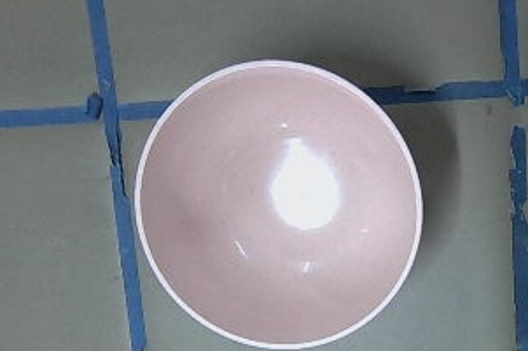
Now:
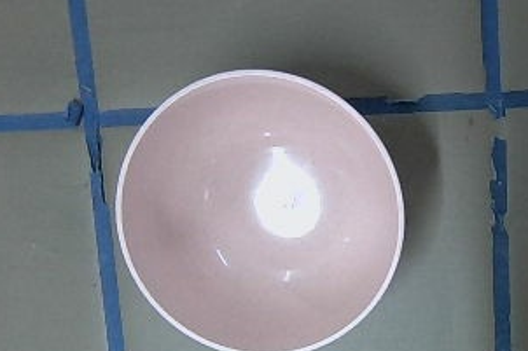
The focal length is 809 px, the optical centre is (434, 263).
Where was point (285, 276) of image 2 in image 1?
[305, 267]
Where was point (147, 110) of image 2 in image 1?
[165, 103]
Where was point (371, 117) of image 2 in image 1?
[388, 107]
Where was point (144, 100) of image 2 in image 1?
[161, 93]
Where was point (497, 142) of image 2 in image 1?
[516, 130]
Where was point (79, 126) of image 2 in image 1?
[98, 120]
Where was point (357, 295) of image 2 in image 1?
[376, 286]
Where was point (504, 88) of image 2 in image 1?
[523, 75]
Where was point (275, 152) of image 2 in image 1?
[292, 144]
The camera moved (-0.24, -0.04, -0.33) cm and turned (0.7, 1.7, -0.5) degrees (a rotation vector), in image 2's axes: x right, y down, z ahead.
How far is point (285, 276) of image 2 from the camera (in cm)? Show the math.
In image 1: (305, 267)
Lens distortion: small
With the camera's turn undone = (305, 267) rotated by (-0.7, -1.7, 0.5) degrees = (280, 276)
Parallax in x = 280 - 285 = -5 px, too small to triangulate
Depth by eye ≈ 48.2 cm
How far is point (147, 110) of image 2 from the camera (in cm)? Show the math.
In image 1: (165, 103)
Lens distortion: small
With the camera's turn undone = (165, 103) rotated by (-0.7, -1.7, 0.5) degrees = (140, 109)
Parallax in x = 140 - 147 = -7 px, too small to triangulate
Depth by eye ≈ 47.9 cm
